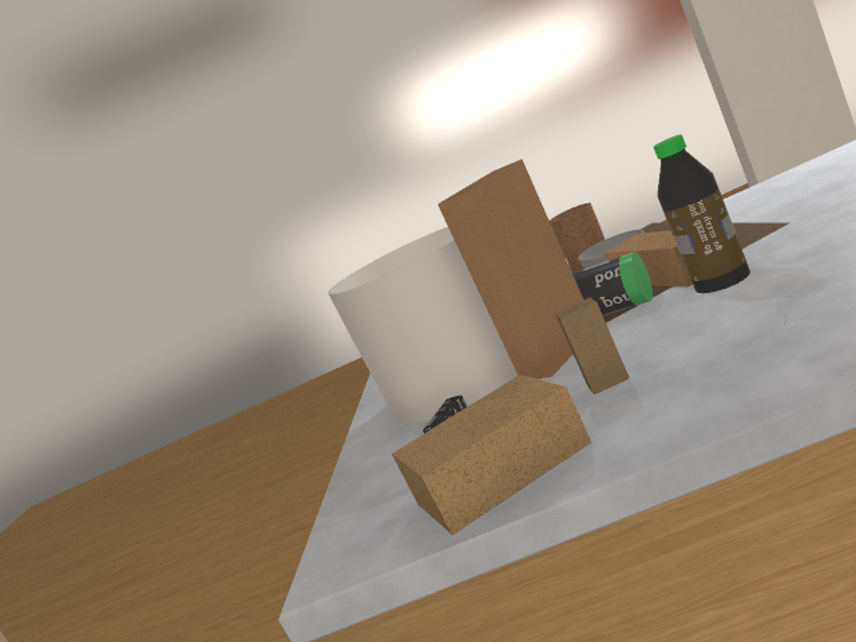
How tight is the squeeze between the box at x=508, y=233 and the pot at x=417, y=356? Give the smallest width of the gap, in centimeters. 0.6 centimetres
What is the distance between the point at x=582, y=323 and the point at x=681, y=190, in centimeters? 20.0 centimetres
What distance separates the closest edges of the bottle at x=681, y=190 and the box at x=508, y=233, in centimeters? 11.2 centimetres
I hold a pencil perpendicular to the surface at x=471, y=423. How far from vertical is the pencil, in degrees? 0 deg
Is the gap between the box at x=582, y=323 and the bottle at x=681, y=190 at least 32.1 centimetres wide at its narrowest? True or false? false
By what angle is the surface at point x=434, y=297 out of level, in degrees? 90 deg
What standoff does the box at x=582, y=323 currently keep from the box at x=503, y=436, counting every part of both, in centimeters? 5.3 centimetres
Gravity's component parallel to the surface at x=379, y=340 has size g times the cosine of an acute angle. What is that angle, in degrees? 1 deg
